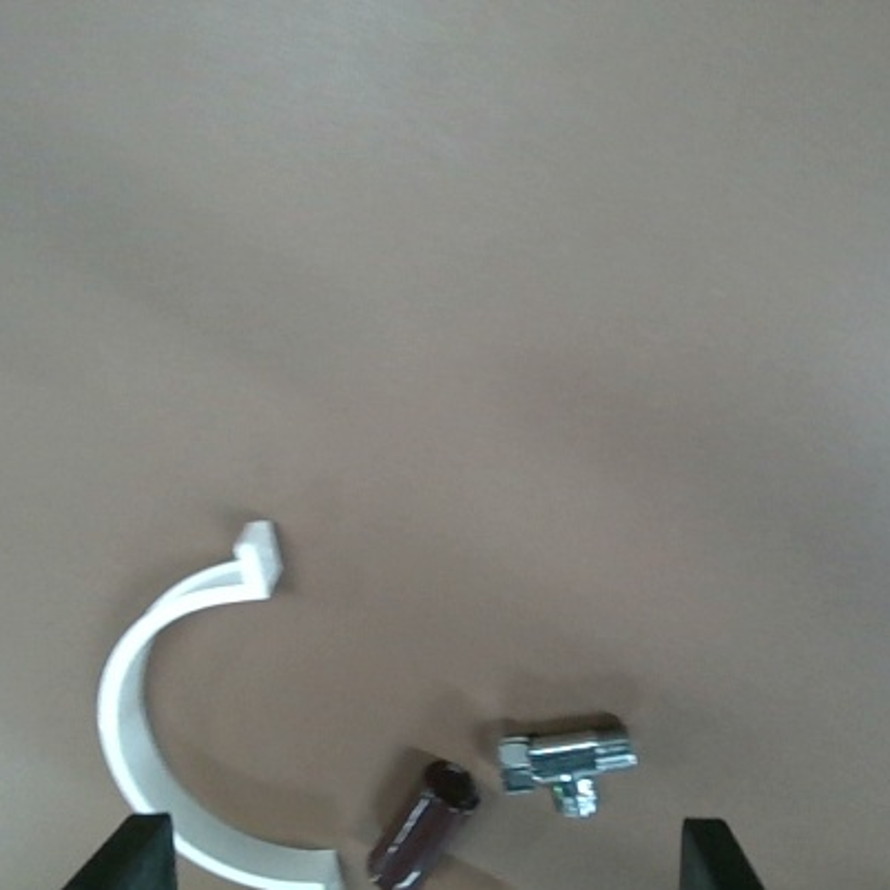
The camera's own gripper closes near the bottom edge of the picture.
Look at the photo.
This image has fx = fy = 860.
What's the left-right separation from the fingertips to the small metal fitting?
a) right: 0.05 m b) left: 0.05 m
a
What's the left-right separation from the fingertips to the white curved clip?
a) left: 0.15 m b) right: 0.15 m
a
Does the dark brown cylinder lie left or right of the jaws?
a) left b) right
a
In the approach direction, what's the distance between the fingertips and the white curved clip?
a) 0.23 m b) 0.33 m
a
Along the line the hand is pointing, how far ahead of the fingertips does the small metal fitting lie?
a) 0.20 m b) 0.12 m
a
